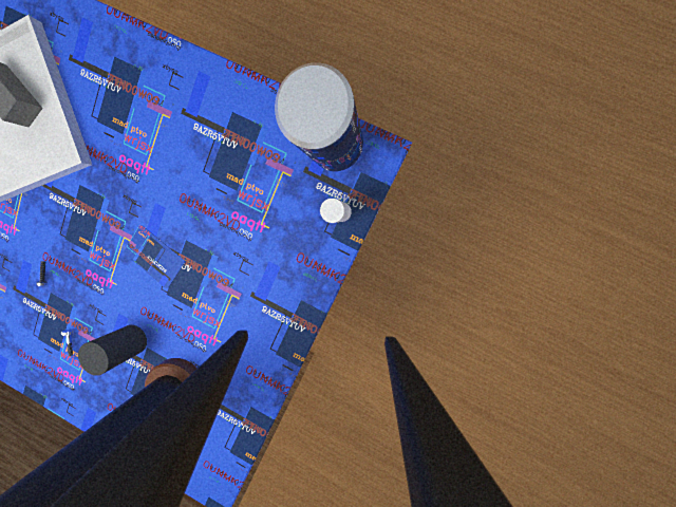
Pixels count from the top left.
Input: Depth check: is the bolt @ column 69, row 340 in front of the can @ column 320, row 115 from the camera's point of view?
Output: No
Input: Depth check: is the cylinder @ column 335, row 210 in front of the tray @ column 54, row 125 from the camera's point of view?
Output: Yes
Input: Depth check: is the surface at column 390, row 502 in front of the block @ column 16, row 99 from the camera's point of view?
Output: No
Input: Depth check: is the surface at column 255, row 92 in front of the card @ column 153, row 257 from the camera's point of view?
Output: Yes
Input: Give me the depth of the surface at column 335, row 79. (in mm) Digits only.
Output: 214
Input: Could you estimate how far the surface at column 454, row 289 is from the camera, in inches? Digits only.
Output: 45.5
